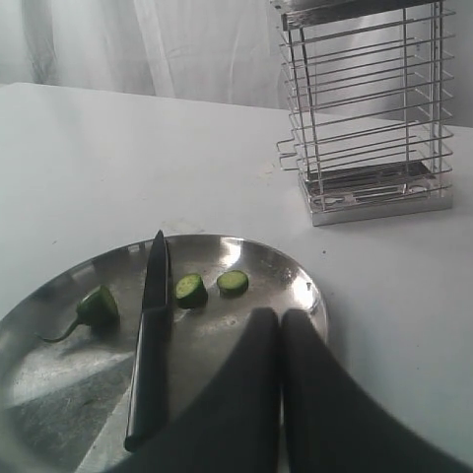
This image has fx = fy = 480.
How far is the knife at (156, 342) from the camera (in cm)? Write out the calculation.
Physical size ≈ 2.3 cm
Opposite edges: (137, 340), (169, 344)
Size in the image = √((169 - 137)² + (344 - 340)²) = 32 px
Depth = focal length × physical size / size in the image = 480 × 2.3 / 32 = 34.5 cm
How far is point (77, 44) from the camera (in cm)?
107.9
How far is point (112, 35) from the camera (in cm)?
101.4
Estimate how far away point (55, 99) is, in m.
1.029
